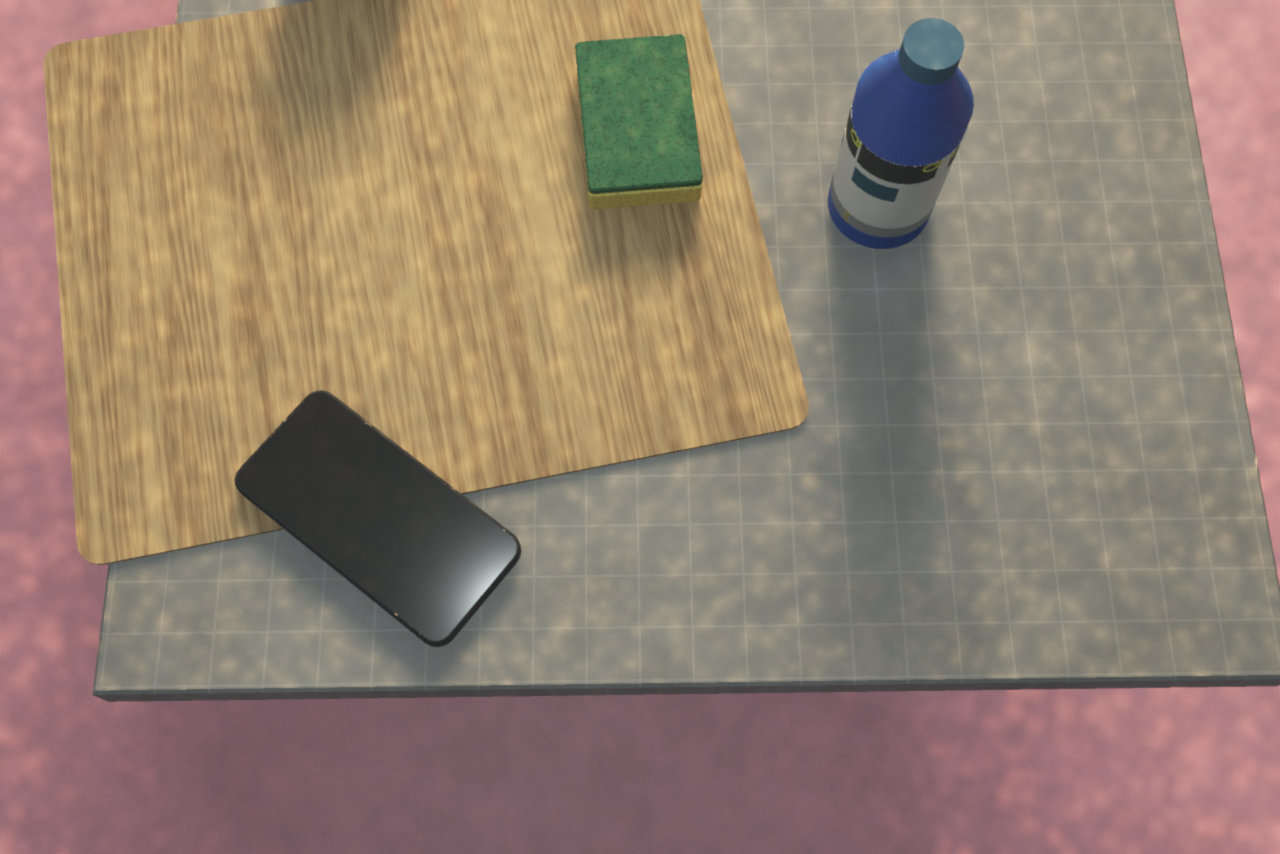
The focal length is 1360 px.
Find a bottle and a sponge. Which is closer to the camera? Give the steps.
Bottle: pixel (901, 137), depth: about 69.7 cm
Sponge: pixel (638, 122), depth: about 79.9 cm
Depths: 69.7 < 79.9
Closer: bottle
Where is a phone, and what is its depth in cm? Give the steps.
Pixel: (379, 517)
Edge pixels: (274, 431), (484, 601)
Apparent size = sqrt((484 - 274)^2 + (601 - 431)^2) = 270 px
Actual size: about 15.2 cm
Distance from the camera = focal length * actual size / apparent size = 1360 * 15.2 / 270 = 76.6 cm
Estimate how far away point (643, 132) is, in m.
0.80
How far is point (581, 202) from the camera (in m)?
0.81
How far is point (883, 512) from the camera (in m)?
0.75
